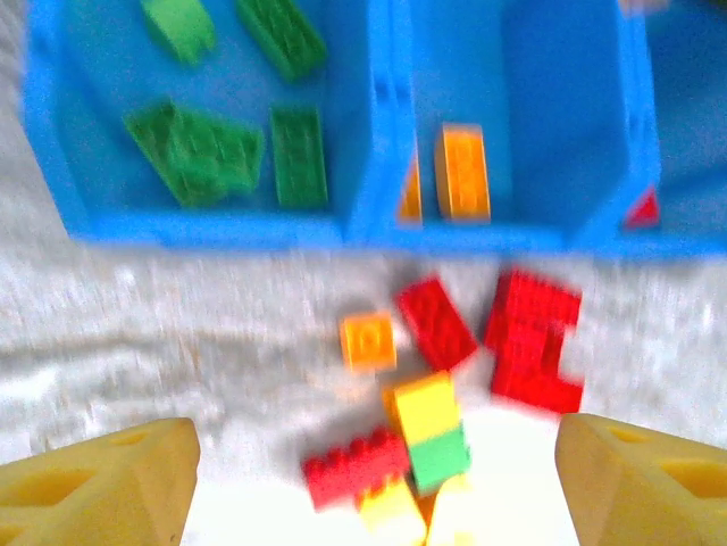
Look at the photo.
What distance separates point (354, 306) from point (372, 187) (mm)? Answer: Estimated: 110 millimetres.
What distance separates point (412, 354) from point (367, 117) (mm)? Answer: Estimated: 171 millimetres.
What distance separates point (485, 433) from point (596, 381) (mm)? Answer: Estimated: 110 millimetres.
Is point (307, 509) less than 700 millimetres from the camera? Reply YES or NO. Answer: YES
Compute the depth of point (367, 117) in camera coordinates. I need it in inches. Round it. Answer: Around 9 inches.
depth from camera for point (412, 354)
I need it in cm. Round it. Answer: The camera is 32 centimetres from point (412, 354).
